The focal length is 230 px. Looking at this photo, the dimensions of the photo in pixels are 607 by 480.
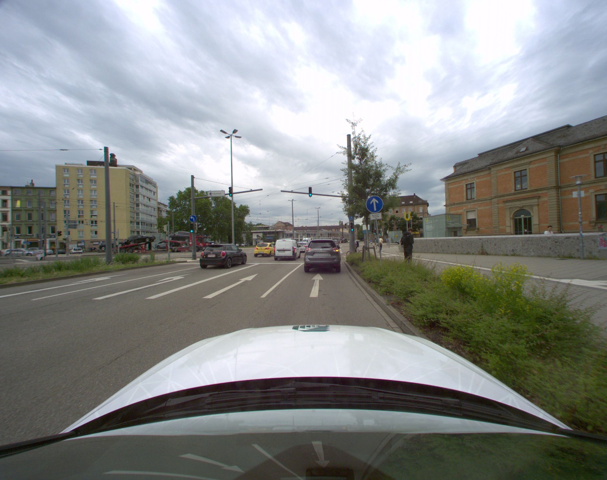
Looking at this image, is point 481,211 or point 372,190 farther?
point 481,211

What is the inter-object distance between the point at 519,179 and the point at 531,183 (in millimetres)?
7079

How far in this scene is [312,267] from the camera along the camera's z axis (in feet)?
35.8

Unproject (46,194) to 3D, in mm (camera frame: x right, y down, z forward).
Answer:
(-67301, -11334, 58573)

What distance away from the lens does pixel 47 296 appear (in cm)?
642

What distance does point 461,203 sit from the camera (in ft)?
115

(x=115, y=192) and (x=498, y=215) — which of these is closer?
(x=498, y=215)

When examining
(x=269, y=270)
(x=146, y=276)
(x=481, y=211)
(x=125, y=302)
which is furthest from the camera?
(x=481, y=211)

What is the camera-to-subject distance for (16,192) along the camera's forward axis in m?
57.6

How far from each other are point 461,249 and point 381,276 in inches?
586

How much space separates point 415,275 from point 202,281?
7.43 meters

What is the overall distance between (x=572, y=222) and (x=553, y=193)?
3663 mm

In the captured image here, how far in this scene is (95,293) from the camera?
674 cm

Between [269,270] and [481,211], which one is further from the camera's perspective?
[481,211]

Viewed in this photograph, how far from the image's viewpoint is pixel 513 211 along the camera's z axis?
2861 cm

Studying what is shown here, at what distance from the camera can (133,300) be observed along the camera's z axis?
6.02m

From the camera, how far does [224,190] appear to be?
19619 mm

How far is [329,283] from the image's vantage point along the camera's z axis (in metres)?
8.08

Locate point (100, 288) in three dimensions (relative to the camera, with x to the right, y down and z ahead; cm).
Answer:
(-693, 163, 758)

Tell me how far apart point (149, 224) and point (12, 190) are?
29.4 metres

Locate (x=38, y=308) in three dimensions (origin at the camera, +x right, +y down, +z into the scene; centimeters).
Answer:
(-622, 160, 525)

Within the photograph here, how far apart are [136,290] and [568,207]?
127 feet

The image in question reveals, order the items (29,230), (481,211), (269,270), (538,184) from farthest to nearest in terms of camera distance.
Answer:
(29,230), (481,211), (538,184), (269,270)
